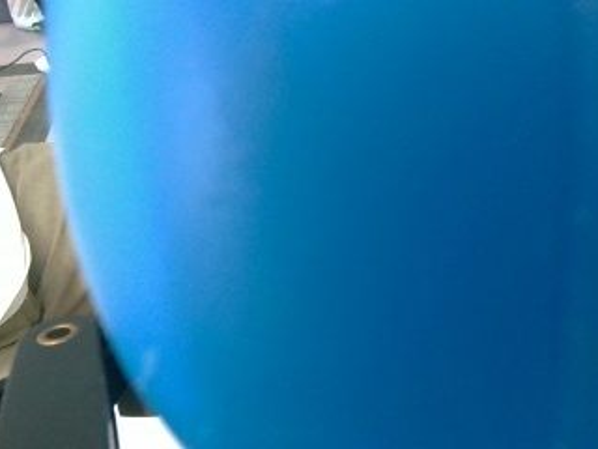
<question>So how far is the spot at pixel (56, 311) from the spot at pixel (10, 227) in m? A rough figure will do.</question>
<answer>0.09 m.</answer>
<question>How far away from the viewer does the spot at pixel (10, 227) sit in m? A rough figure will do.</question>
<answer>0.32 m.</answer>
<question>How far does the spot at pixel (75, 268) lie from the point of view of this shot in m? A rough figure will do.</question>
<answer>0.36 m.</answer>
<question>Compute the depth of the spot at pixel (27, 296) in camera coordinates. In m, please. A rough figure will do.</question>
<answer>0.33 m.</answer>
